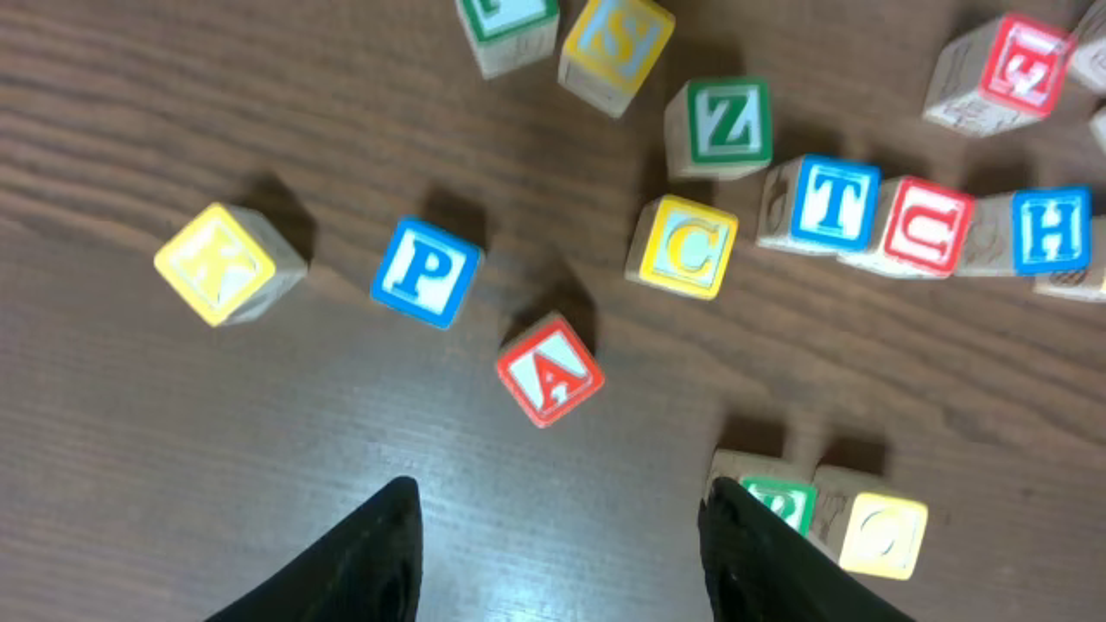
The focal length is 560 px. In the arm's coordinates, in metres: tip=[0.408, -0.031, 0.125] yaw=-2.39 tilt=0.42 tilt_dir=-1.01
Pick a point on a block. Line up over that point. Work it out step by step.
Block: pixel (232, 266)
Where the gripper would land: (528, 395)
Offset right in the picture ≈ -0.101 m
Offset up in the picture ≈ 0.043 m
Picture right, in the arm's axes = (cos(yaw), sin(yaw)) = (cos(-2.39), sin(-2.39)) = (-0.731, -0.683)
Picture up, in the arm's axes = (-sin(yaw), cos(yaw)) = (0.683, -0.731)
Move = offset right × picture right + offset up × picture up = -0.101 × (-0.731, -0.683) + 0.043 × (0.683, -0.731) = (0.103, 0.038) m
Goal = tip + move = (0.408, -0.031) + (0.103, 0.038) = (0.511, 0.007) m
Length of the move = √(0.103² + 0.038²) = 0.110 m
Already lined up (within 0.02 m)? 0.110 ≥ 0.02, so no
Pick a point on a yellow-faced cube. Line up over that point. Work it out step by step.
Yellow-faced cube: pixel (870, 524)
Where the gripper would land: (528, 395)
Offset right in the picture ≈ 0.129 m
Offset up in the picture ≈ -0.049 m
Picture right, in the arm's axes = (cos(yaw), sin(yaw)) = (cos(-2.39), sin(-2.39)) = (-0.731, -0.683)
Picture up, in the arm's axes = (-sin(yaw), cos(yaw)) = (0.683, -0.731)
Move = offset right × picture right + offset up × picture up = 0.129 × (-0.731, -0.683) + (-0.049) × (0.683, -0.731) = (-0.128, -0.052) m
Goal = tip + move = (0.408, -0.031) + (-0.128, -0.052) = (0.280, -0.083) m
Length of the move = √((-0.128)² + (-0.052)²) = 0.138 m
Already lined up (within 0.02 m)? 0.138 ≥ 0.02, so no
